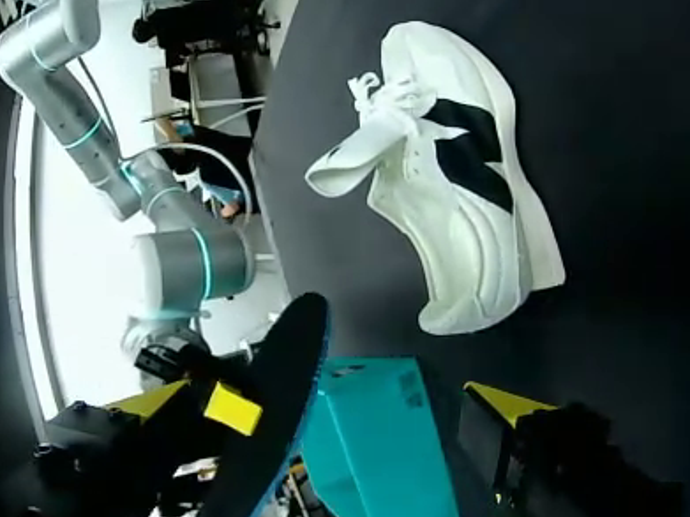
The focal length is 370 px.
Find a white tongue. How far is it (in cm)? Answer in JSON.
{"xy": [337, 164], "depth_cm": 25.2}
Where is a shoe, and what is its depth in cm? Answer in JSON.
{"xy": [435, 138], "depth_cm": 26.1}
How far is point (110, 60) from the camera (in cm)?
334.2
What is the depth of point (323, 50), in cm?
55.7
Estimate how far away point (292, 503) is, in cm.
250.2
